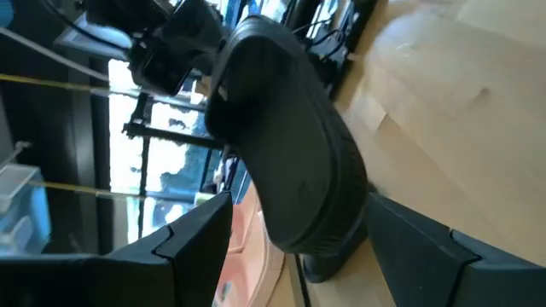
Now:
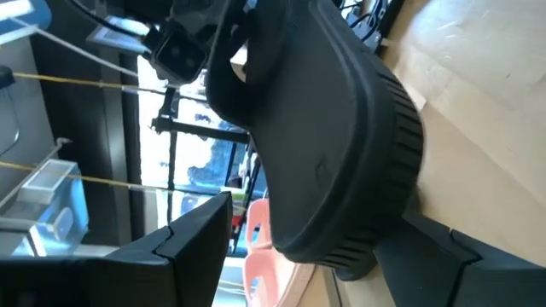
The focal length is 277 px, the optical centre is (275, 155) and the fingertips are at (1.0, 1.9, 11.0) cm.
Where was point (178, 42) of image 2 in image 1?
[161, 57]
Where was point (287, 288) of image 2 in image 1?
[256, 290]
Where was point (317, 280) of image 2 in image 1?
[284, 282]
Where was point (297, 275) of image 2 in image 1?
[265, 277]
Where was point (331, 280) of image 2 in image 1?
[297, 281]
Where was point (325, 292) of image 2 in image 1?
[291, 293]
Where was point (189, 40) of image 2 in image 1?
[172, 56]
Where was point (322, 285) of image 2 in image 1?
[288, 286]
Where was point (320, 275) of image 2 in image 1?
[287, 277]
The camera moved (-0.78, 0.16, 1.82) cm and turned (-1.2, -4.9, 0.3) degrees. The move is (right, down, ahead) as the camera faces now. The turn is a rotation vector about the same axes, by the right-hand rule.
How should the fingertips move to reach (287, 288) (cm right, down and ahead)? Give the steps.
In image 1: (256, 290)
Lens distortion: small
With the camera's turn undone = (256, 290) rotated by (1.2, 4.9, -0.3) degrees = (280, 283)
Disparity in x = 280 - 287 = -7 px, too small to triangulate
Estimated depth: about 33.4 cm
Right of the camera: about 1.5 cm
Down from the camera: about 16.2 cm
Offset = (right, down, depth) - fingertips = (1.5, 16.2, 33.4) - (1.0, 1.9, 11.0) = (0.5, 14.3, 22.4) cm
Between the fingers? no
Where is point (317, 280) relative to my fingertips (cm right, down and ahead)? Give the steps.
In image 1: (284, 282)
Lens distortion: small
With the camera's turn undone = (284, 282) rotated by (1.2, 4.9, -0.3) degrees = (308, 276)
Disparity in x = 308 - 317 = -9 px, too small to triangulate
Estimated depth: about 31.1 cm
Right of the camera: about 4.8 cm
Down from the camera: about 14.2 cm
Offset = (right, down, depth) - fingertips = (4.8, 14.2, 31.1) - (1.0, 1.9, 11.0) = (3.8, 12.3, 20.1) cm
Between the fingers? no
